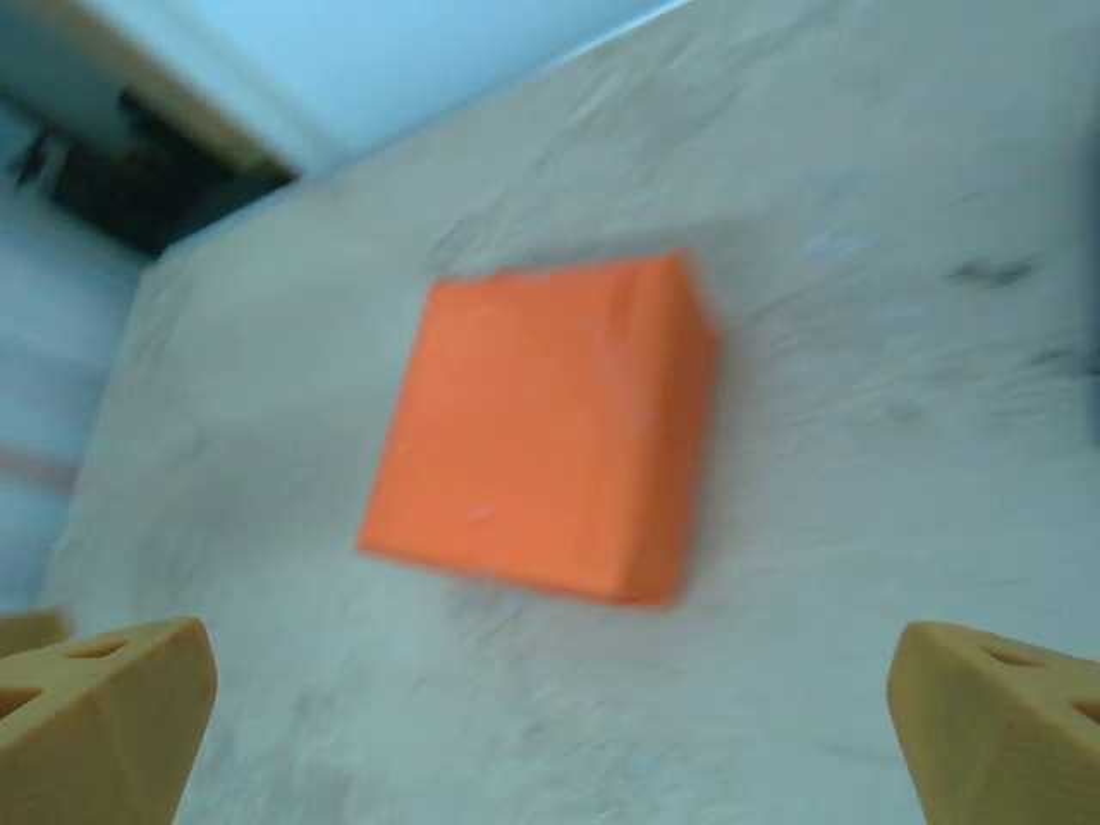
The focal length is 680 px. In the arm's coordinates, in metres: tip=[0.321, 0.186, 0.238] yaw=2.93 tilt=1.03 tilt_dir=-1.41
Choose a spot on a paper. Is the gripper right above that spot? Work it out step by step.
Paper: at (542, 430)
Where the gripper would land: (849, 711)
Error right in the picture ~ -0.094 m
Error up in the picture ~ 0.113 m
Picture right, in the arm's axes = (cos(yaw), sin(yaw)) = (cos(2.93), sin(2.93)) = (-0.978, 0.210)
Picture up, in the arm's axes = (-sin(yaw), cos(yaw)) = (-0.210, -0.978)
Move = error right * picture right + error up * picture up = -0.094 * (-0.978, 0.210) + 0.113 * (-0.210, -0.978) = (0.068, -0.130) m
Goal = tip + move = (0.321, 0.186) + (0.068, -0.130) = (0.389, 0.056) m
Length of the move = sqrt(0.068**2 + (-0.130)**2) = 0.147 m
Lined up (within 0.02 m)? 0.147 >= 0.02, so no
